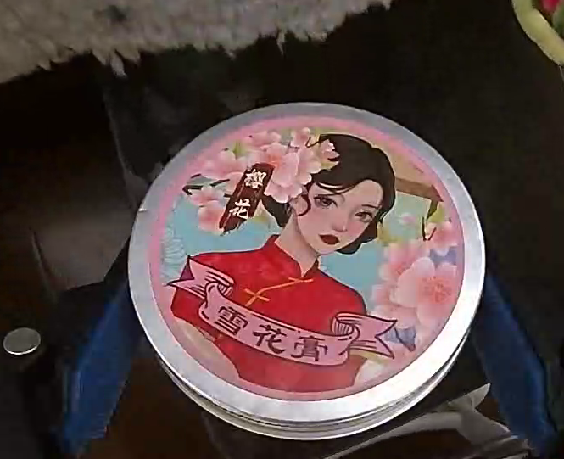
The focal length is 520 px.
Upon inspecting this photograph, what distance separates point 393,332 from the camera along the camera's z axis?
87 mm

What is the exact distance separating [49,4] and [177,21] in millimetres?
36

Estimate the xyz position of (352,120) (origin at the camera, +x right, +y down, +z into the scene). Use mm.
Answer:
(15, -23, 107)

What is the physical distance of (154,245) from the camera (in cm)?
9.7

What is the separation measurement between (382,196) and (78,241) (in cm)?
28.6

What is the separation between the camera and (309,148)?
0.105 metres

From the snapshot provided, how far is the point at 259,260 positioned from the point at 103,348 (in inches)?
1.27

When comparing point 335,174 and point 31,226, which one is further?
point 31,226

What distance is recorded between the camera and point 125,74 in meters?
0.176

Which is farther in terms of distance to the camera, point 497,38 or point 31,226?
point 31,226

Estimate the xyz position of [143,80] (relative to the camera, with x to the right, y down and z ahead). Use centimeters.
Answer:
(-5.1, -5.2, 17.9)

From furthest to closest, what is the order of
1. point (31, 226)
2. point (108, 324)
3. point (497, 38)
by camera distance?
point (31, 226)
point (497, 38)
point (108, 324)

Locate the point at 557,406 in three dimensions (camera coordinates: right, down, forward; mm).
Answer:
(41, 30, 70)

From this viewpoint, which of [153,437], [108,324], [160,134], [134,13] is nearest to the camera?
[108,324]

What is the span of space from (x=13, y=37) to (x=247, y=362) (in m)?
0.094

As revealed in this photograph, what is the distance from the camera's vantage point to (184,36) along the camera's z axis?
5.32 inches

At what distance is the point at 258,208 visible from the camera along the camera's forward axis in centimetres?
10.0

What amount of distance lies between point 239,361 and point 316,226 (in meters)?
0.029

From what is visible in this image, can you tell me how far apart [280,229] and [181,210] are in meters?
0.020

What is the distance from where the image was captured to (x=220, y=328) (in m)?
0.089

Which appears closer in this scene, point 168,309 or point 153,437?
point 168,309

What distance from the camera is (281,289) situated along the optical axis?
0.092m

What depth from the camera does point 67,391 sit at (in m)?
0.074
